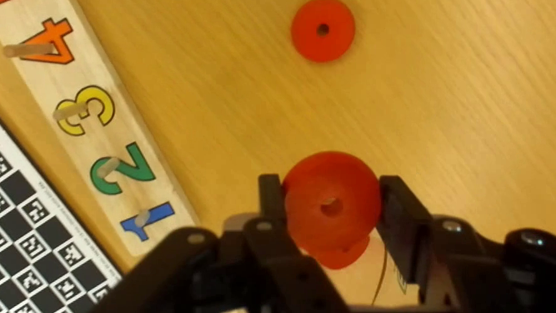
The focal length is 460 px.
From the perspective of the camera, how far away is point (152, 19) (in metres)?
0.274

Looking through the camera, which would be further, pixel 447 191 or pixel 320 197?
pixel 447 191

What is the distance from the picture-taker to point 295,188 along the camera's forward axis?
15.5 cm

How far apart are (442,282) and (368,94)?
0.185 metres

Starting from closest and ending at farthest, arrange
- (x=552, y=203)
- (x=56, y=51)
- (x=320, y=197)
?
(x=320, y=197)
(x=56, y=51)
(x=552, y=203)

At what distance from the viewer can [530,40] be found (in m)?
0.267

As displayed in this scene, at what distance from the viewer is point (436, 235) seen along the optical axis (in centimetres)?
12.8

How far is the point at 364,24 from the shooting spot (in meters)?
0.269

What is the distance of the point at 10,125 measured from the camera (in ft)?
0.981

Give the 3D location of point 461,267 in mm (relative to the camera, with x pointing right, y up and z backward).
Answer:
(40, -24, -105)

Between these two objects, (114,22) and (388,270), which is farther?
(388,270)

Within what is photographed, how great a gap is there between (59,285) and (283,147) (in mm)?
196

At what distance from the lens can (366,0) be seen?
265mm

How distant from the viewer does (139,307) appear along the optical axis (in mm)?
92

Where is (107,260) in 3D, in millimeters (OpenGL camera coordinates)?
(-123, -75, -324)

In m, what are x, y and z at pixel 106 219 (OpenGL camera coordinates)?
(-0.122, -0.045, -0.318)

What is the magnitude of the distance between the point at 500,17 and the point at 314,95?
0.367 ft

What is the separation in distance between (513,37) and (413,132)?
0.076 meters

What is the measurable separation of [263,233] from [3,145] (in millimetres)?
253

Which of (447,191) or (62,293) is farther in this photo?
(62,293)

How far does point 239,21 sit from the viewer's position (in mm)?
272

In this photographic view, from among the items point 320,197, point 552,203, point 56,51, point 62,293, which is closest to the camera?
point 320,197

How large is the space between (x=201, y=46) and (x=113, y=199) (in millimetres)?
119
